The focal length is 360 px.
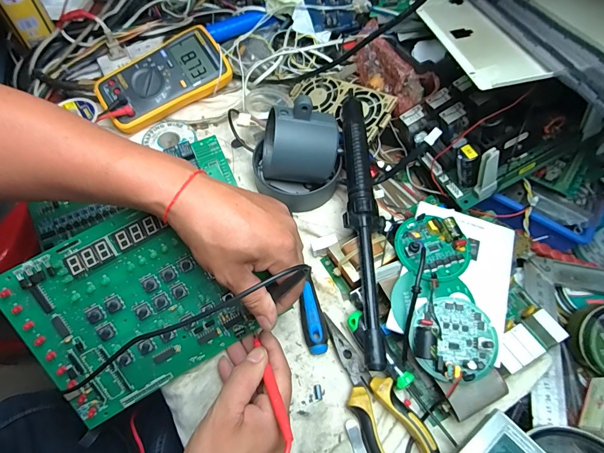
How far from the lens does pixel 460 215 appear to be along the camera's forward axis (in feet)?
1.266

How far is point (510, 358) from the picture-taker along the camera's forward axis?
13.03 inches

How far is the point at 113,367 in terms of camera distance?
0.313 m

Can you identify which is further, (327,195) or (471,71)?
(327,195)

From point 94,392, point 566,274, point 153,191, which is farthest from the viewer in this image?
point 566,274

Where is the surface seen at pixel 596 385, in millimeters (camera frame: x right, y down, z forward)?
(270, 147, 351)

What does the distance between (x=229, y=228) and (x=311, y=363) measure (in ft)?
0.572

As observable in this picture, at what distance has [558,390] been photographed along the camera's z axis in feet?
1.131

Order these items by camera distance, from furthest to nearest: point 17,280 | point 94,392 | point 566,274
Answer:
point 566,274
point 94,392
point 17,280

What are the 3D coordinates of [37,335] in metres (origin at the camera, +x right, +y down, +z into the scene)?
(-0.229, 0.094, 0.291)

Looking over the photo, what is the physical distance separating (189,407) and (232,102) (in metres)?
0.395

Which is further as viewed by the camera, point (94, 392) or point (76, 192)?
point (94, 392)

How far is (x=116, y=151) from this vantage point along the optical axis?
9.60 inches

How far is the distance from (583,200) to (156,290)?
0.455m

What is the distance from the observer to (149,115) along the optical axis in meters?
0.469

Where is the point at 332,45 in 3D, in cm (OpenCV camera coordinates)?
(4.0, -25.0, 49.7)

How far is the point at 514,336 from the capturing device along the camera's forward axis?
13.38 inches

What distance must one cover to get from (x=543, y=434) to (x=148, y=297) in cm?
36.4

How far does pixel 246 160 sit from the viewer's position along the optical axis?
0.477 metres

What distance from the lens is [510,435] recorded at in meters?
0.292

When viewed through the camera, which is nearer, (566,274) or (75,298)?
(75,298)

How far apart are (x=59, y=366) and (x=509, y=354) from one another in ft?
1.306
